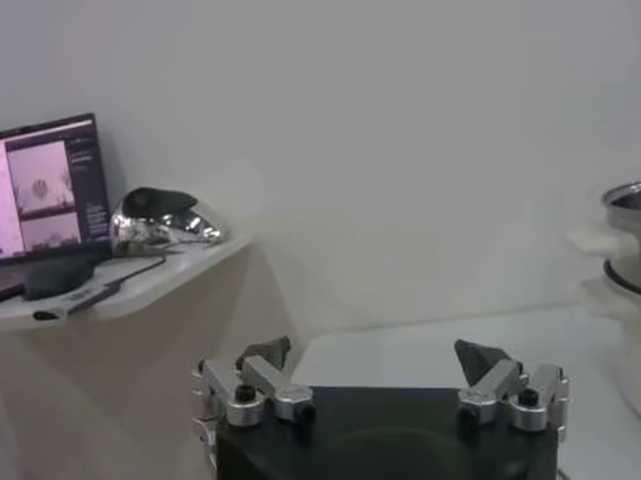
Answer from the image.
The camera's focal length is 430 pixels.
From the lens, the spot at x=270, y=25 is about 28.2 inches away.
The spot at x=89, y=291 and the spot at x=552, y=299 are 26.8 inches apart.
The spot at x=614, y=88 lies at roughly 24.0 inches from the camera.
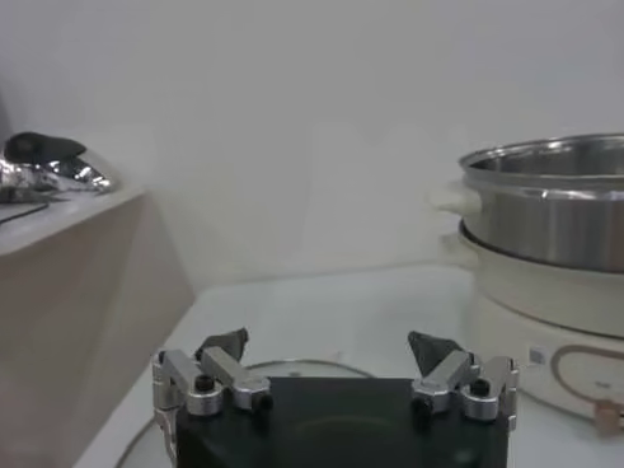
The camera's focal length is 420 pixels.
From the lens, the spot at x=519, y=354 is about 15.4 inches away.
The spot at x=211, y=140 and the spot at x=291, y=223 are 8.0 inches apart.
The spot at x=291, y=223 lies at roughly 30.3 inches from the camera.
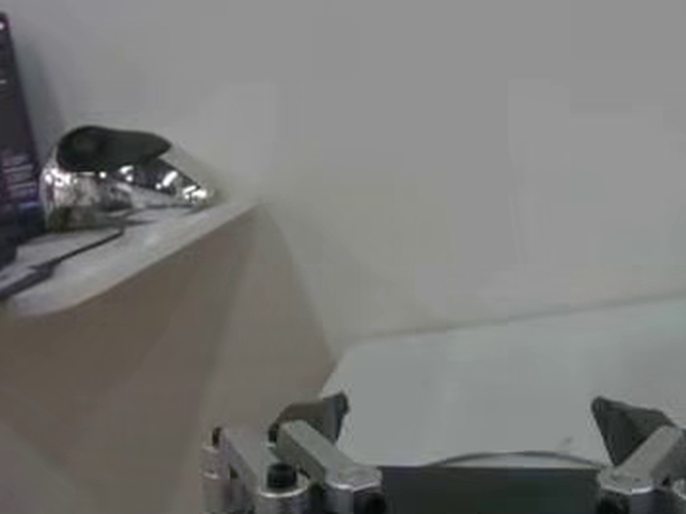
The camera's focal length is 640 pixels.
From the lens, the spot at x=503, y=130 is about 27.7 inches away.
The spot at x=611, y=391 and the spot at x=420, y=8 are 17.8 inches apart.
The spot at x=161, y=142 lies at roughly 29.5 inches from the camera.
